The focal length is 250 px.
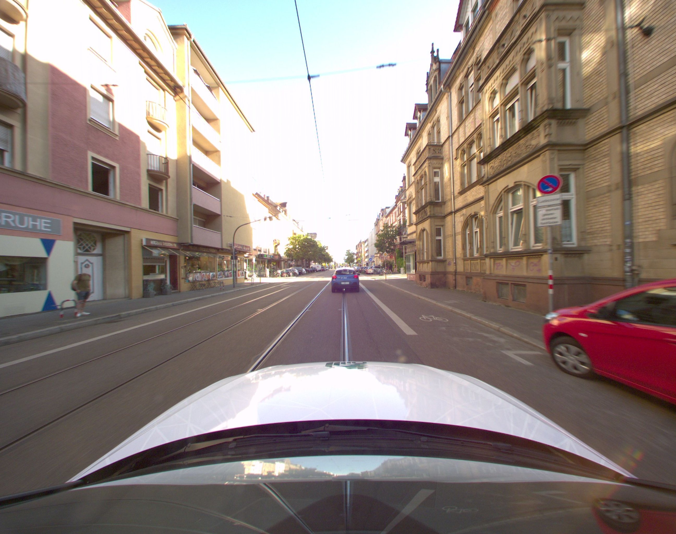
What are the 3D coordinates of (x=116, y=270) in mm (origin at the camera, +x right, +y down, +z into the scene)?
(-11527, 257, 12879)

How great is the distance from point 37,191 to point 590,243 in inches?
715

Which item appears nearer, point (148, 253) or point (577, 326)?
point (577, 326)

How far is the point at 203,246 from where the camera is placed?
19.9 m

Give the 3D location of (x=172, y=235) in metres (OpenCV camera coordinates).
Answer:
(-11.12, -1.95, 16.53)

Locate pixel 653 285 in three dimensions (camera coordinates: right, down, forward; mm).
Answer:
(3343, 208, 2723)

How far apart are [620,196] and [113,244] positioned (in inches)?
765

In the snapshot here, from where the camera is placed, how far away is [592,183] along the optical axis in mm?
6740

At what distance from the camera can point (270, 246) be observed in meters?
60.5

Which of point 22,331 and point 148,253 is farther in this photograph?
point 148,253

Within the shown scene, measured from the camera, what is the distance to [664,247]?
5328 mm

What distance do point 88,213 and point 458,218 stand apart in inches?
720

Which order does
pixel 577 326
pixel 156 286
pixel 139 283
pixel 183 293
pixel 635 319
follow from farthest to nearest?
pixel 183 293, pixel 156 286, pixel 139 283, pixel 577 326, pixel 635 319

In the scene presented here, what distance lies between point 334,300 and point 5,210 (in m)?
11.7

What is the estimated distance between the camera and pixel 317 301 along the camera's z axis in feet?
37.5

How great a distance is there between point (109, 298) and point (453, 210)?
62.5ft

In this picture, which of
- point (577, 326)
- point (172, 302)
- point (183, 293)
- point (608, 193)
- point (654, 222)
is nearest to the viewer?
point (577, 326)

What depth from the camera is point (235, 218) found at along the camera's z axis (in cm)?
2448

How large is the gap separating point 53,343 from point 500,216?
1381 cm

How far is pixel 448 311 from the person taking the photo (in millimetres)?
8772

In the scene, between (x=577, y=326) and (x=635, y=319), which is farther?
(x=577, y=326)

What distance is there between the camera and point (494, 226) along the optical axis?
9.61 m

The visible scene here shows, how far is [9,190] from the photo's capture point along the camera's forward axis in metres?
8.48
